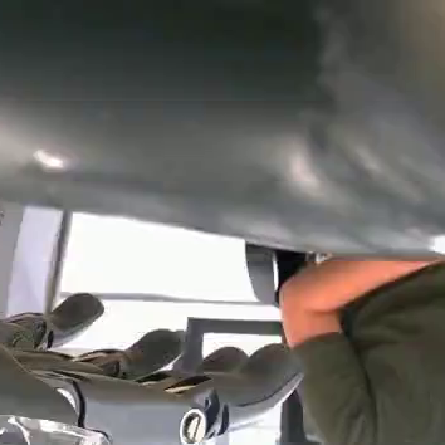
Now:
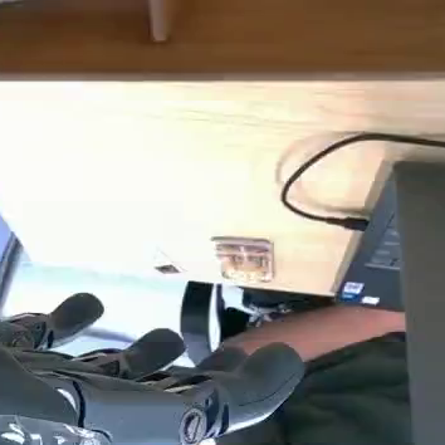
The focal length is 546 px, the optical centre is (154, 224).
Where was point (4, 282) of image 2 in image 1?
[59, 259]
